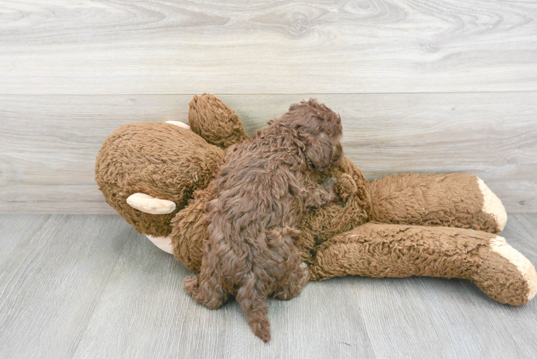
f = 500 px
The photo places the brown curly puppy at a depth of 64.6 cm.
Seen from the camera, the point at (213, 141) lies at a depth of 77.4 cm.
Measured from the camera, the point at (392, 43) is 79.0 cm away.
Seen from the camera, the point at (408, 2) lies at a depth of 77.0 cm.
The segment joining the point at (408, 2) and the brown curly puppy at (266, 211) has a length of 40.0 cm.
